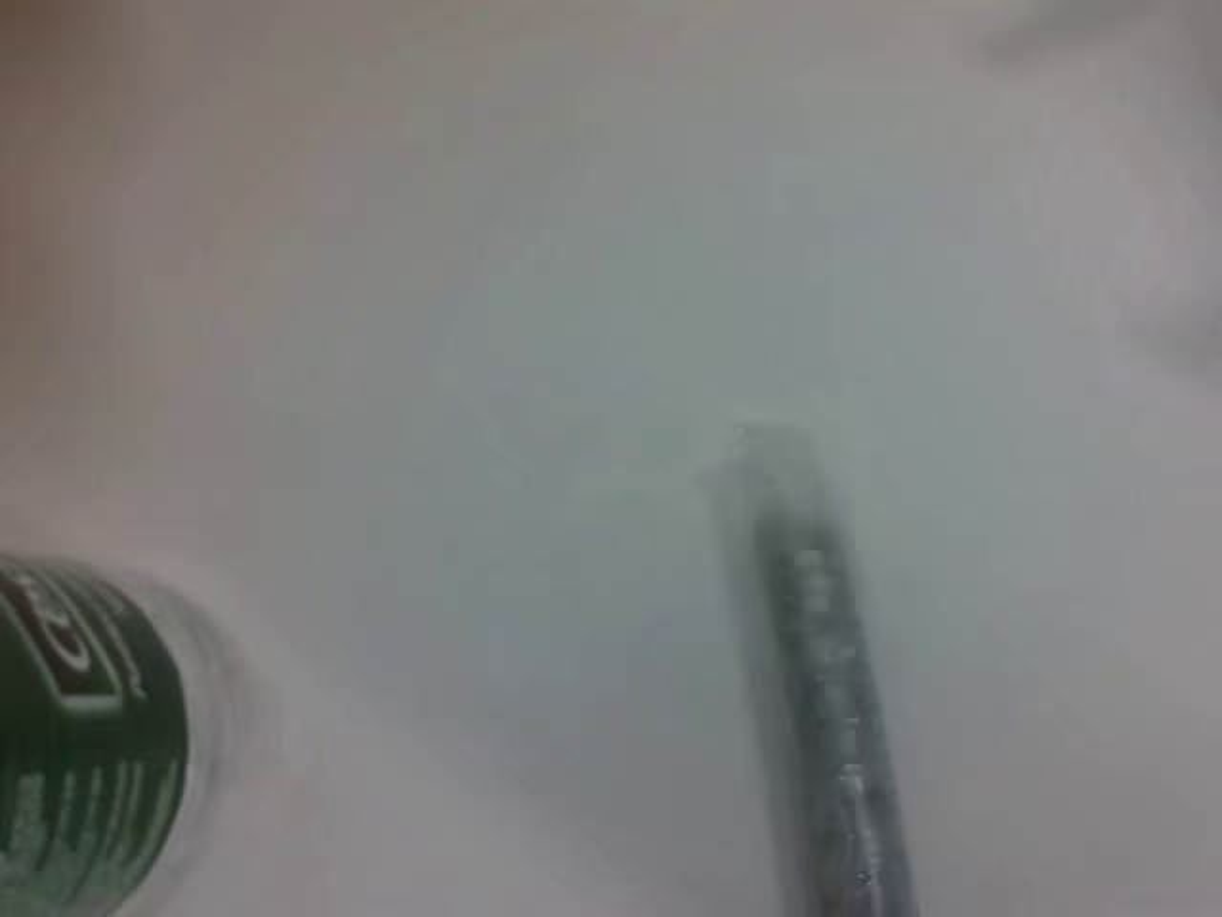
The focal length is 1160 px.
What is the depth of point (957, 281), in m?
0.204
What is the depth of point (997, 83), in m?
0.211
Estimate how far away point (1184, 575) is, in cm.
19.3
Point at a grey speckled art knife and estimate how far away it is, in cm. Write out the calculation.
Position in the image: (808, 660)
Edges: (755, 687), (869, 665)
Span in pixels = sqrt((869 - 755)^2 + (687 - 665)^2) = 116 px
Physical span ≈ 1.9 cm
Distance = focal length * physical span / span in pixels = 1160 * 1.9 / 116 = 19.0 cm
